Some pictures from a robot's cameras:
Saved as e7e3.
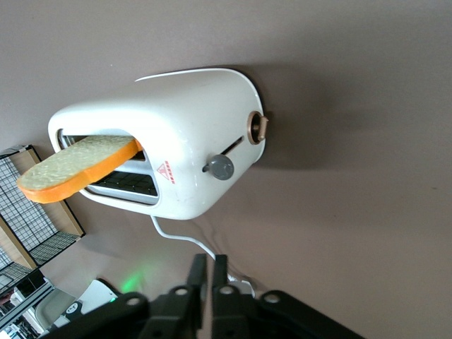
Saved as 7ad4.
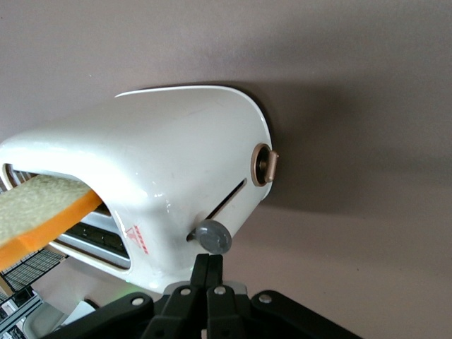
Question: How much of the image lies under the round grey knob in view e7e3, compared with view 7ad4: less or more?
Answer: more

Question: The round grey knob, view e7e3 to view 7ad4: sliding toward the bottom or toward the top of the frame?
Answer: toward the bottom

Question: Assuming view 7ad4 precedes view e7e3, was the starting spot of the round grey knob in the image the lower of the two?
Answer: yes

